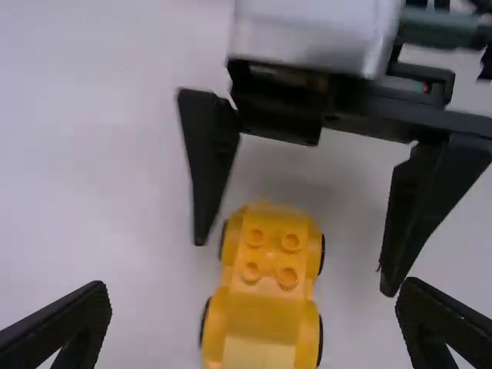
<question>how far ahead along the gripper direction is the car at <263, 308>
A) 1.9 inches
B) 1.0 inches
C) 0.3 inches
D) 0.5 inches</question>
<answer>B</answer>
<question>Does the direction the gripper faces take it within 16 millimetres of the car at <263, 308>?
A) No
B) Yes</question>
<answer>A</answer>
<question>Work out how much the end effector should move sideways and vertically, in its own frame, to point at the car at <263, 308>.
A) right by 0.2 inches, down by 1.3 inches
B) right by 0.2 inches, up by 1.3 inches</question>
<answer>A</answer>
